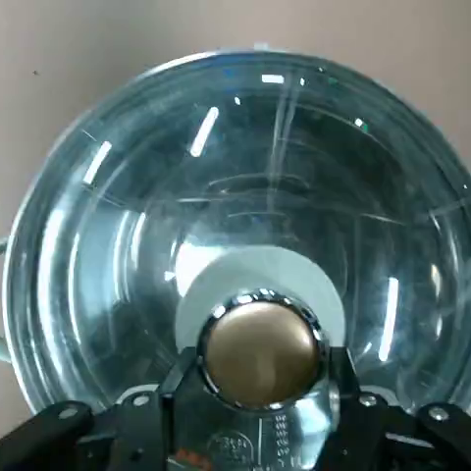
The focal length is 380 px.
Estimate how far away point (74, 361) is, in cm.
19.9
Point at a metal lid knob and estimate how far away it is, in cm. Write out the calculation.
Pixel: (260, 347)
Endpoints: (205, 368), (317, 339)
Apparent size = √((317 - 205)² + (368 - 339)²) = 116 px
True size ≈ 4.2 cm
Distance from the camera = focal length × true size / apparent size = 380 × 4.2 / 116 = 13.8 cm
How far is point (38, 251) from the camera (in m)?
0.184
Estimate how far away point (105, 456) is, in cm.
8.6
